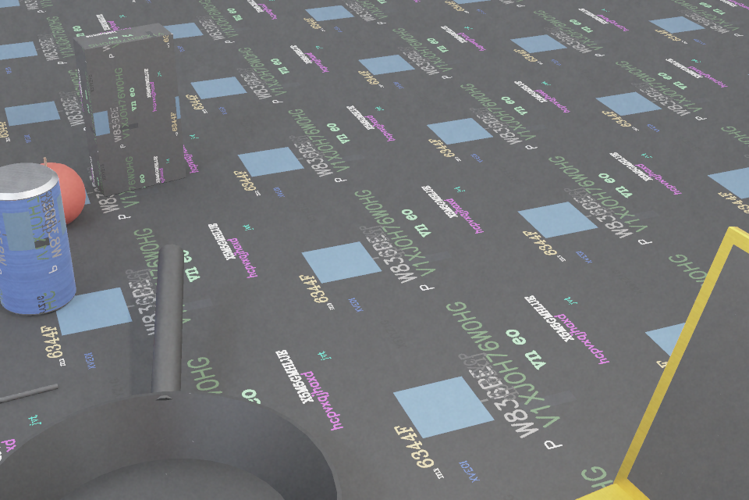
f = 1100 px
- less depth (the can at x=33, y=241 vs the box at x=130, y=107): The can
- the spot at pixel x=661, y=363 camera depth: 913 mm
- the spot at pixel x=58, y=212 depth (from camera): 941 mm
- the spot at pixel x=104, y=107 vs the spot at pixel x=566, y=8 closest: The spot at pixel x=104, y=107
